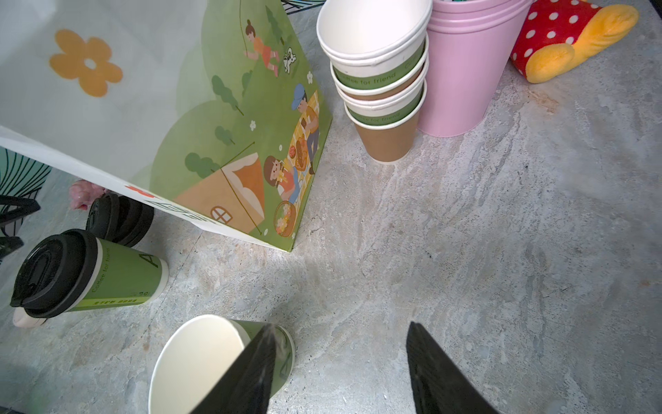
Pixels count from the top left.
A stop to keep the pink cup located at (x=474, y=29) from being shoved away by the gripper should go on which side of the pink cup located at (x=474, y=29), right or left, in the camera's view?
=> right
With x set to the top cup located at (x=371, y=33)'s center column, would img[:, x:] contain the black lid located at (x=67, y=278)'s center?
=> no
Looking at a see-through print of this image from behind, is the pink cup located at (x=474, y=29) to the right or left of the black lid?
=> left
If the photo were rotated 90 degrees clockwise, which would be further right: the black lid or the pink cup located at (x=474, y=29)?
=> the pink cup
